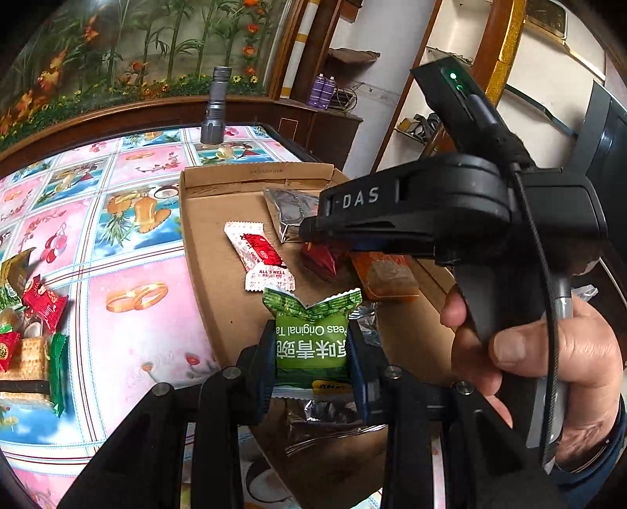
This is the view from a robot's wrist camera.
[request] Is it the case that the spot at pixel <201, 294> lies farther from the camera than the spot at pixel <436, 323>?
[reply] No.
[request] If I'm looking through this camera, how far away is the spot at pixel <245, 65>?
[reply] 929 mm.
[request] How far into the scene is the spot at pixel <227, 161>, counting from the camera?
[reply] 338 mm.
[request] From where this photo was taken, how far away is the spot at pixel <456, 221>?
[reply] 72 mm.
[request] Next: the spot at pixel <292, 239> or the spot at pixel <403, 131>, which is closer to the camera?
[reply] The spot at pixel <292, 239>.
